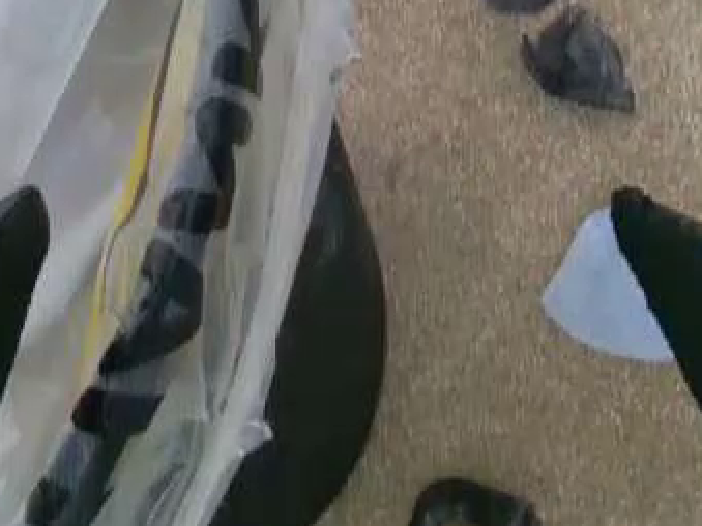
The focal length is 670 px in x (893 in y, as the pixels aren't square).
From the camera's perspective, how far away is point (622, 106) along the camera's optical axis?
35.7cm

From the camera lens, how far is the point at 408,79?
388mm

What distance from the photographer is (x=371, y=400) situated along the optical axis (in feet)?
1.175

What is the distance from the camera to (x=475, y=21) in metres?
0.386

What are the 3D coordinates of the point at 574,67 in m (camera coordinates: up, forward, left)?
(0.078, 0.367, -0.116)

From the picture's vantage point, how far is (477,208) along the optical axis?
0.365 m

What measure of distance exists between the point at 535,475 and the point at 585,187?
109 mm

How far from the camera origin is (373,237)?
1.231 ft

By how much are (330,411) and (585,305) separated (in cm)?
12.9

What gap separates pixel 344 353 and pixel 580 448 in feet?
0.372

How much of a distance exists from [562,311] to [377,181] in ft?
0.353

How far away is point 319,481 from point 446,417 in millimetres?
68

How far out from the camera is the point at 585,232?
0.348 m

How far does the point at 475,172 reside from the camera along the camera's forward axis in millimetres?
369

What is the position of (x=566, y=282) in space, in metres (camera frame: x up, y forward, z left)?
(-0.007, 0.345, -0.103)

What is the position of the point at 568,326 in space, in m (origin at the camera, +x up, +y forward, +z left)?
(-0.022, 0.341, -0.103)

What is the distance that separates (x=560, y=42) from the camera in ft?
1.218

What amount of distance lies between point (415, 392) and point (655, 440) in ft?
0.352
